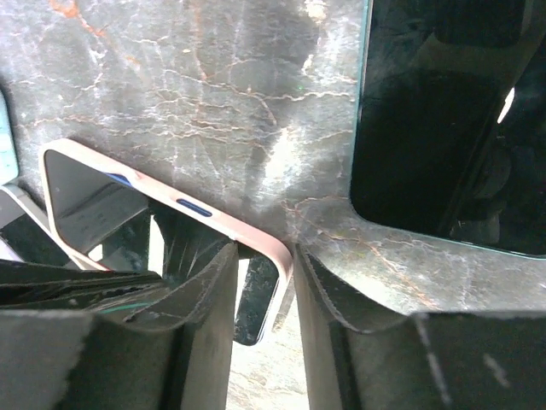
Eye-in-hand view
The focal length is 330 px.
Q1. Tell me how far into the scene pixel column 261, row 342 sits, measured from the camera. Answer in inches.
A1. 7.1 in

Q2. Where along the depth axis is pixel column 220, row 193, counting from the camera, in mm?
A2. 156 mm

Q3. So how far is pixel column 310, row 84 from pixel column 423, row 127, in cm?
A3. 4.0 cm

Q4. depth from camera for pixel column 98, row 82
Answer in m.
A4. 0.156 m

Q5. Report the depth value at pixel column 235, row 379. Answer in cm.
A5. 22.9 cm

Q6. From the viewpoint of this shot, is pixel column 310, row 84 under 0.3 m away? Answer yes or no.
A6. yes

